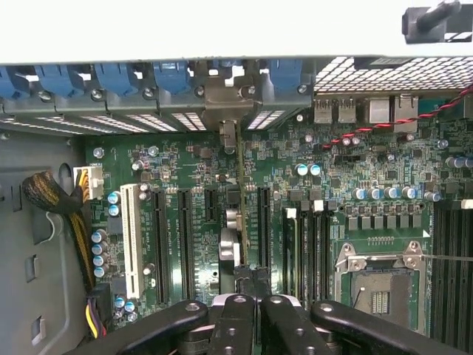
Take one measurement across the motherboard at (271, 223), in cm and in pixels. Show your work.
True size ≈ 27.4 cm
Endpoints: (93, 228), (436, 219)
Apparent size = sqrt((436 - 93)^2 + (228 - 219)^2) = 343 px
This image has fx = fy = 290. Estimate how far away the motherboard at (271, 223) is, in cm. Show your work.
Depth = focal length * true size / apparent size = 290 * 27.4 / 343 = 23.2 cm
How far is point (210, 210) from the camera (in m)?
0.221
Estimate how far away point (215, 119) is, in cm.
14.9
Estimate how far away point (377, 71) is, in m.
0.145
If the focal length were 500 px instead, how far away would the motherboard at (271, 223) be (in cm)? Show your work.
Depth = focal length * true size / apparent size = 500 * 27.4 / 343 = 39.9 cm
